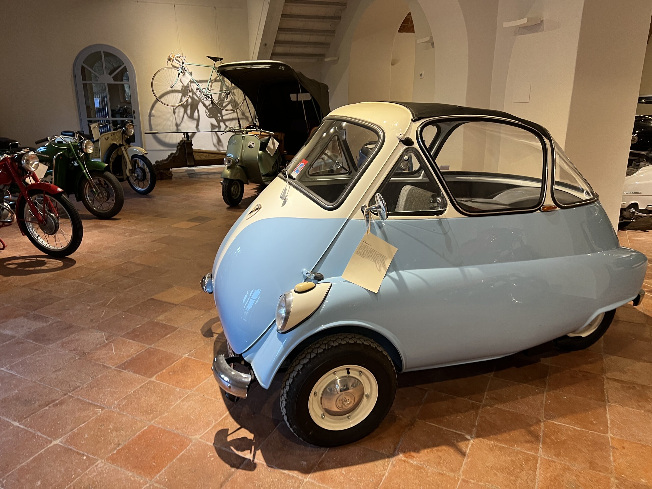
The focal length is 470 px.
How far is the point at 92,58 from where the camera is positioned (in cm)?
1014

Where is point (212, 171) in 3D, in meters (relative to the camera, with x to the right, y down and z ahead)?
(-2.67, -1.72, 10.97)

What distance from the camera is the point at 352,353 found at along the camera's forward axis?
2.15 metres

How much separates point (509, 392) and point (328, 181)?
162 centimetres

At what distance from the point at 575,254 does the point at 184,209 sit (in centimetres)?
578

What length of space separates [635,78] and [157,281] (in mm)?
5152

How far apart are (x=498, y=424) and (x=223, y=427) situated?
143 cm

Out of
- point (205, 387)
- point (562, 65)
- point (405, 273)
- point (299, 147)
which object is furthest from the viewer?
point (299, 147)

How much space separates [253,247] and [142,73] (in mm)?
9617

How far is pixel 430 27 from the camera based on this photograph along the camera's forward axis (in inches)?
247

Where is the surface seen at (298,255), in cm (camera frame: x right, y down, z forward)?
(-13, 5, 227)

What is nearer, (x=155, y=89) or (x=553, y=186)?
(x=553, y=186)

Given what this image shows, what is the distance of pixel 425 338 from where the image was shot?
235cm

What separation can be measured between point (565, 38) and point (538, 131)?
104 inches

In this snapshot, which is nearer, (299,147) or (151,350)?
(151,350)

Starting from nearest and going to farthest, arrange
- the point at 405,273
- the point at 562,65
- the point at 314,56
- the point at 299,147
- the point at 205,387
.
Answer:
the point at 405,273 → the point at 205,387 → the point at 562,65 → the point at 299,147 → the point at 314,56

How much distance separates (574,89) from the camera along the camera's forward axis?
4605 mm

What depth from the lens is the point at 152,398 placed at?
2605 mm

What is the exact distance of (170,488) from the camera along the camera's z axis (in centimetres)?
202

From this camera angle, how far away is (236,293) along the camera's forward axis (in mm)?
2393

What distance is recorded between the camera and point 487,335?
2471 mm

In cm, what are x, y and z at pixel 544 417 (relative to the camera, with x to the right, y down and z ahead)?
(116, 92, 248)

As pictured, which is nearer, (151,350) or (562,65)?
(151,350)
